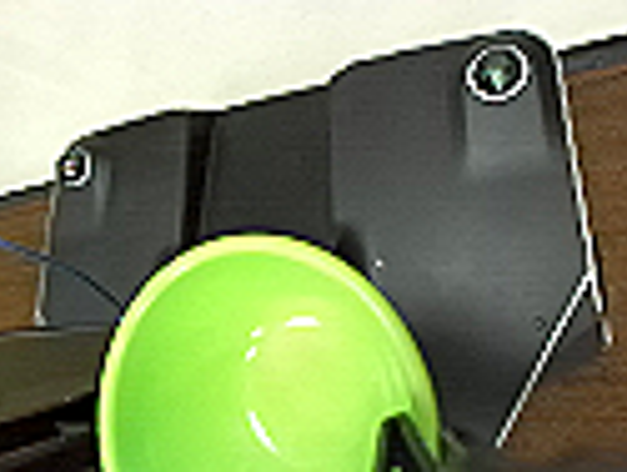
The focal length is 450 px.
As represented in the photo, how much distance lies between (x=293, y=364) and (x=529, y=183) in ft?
0.996

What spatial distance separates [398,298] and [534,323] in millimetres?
117

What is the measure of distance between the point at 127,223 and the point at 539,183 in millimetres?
475

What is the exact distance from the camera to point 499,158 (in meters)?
0.401

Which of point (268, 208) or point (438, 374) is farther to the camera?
point (268, 208)

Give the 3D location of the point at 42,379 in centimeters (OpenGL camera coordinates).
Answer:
(-11.4, -6.1, -20.1)

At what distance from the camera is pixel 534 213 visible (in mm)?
381

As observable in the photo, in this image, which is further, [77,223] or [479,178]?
[77,223]

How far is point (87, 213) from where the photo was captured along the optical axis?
0.622 metres

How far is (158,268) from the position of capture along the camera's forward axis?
547 millimetres

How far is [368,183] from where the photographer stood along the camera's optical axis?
44.9 cm

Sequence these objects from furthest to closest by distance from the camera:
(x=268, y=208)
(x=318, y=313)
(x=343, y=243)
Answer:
(x=268, y=208) → (x=343, y=243) → (x=318, y=313)

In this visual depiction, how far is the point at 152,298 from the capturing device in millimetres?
170

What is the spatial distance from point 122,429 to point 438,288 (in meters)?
0.297

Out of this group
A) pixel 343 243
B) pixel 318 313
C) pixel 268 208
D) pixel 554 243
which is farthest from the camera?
pixel 268 208

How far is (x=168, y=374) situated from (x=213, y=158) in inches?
17.99

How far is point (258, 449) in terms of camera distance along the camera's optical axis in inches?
7.06

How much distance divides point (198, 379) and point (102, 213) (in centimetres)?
49.4

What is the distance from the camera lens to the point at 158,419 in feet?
0.569

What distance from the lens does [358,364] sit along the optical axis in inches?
6.53

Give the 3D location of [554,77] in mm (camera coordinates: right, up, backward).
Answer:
(218, 144, -395)

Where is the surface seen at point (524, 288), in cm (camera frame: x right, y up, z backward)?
(17.8, -4.5, -37.1)

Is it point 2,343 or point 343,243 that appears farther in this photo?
point 343,243
